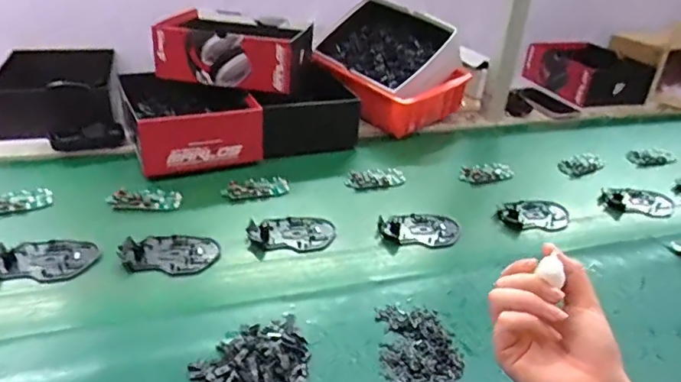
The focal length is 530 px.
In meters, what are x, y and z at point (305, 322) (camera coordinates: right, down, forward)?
(-0.038, 0.142, 0.575)

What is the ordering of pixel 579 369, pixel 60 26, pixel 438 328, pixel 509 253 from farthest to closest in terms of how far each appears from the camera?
1. pixel 60 26
2. pixel 509 253
3. pixel 438 328
4. pixel 579 369

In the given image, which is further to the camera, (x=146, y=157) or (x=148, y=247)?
(x=146, y=157)

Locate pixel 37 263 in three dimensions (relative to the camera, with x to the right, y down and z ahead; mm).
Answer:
(-357, 86, 629)

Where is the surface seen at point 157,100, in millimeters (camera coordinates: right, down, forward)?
(-323, -160, 939)

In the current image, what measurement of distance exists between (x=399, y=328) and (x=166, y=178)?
1.425 feet

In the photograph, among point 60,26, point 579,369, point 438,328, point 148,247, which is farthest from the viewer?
point 60,26

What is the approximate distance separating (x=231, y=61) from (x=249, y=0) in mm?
444

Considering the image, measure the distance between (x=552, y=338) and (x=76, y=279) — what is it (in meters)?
0.511

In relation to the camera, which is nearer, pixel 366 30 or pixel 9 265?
pixel 9 265

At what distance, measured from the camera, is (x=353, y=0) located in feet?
3.757

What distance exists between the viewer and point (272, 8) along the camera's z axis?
124.6 centimetres

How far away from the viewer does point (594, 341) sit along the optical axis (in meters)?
0.383

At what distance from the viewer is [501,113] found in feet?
3.631

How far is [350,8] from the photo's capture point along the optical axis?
115.5 cm

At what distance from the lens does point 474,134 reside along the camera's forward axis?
1.097 m

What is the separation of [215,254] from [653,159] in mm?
870

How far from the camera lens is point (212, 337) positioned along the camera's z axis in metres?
0.557

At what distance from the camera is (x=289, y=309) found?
23.46 inches

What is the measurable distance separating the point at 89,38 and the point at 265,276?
96.8 cm

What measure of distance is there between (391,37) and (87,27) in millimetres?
763

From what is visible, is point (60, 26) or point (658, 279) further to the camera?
point (60, 26)

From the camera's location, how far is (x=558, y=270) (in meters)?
0.395
